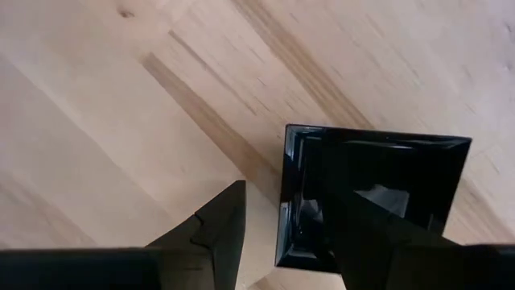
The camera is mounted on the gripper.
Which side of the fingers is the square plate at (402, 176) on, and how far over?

Right: 44 millimeters.

